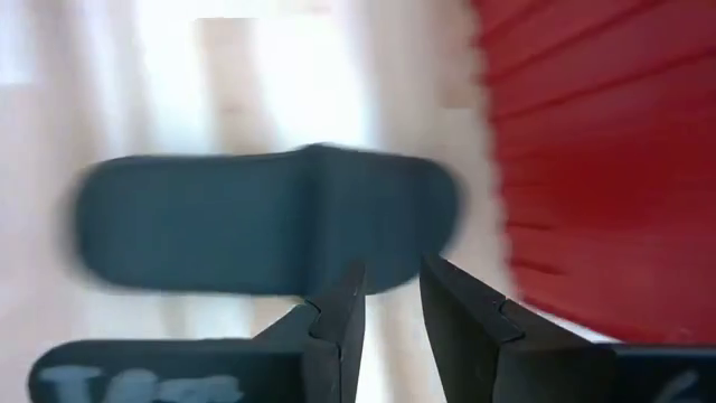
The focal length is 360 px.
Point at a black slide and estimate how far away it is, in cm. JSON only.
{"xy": [247, 224], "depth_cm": 21.3}
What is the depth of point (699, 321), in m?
0.179
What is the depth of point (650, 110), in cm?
18.2
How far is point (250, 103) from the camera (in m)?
0.240
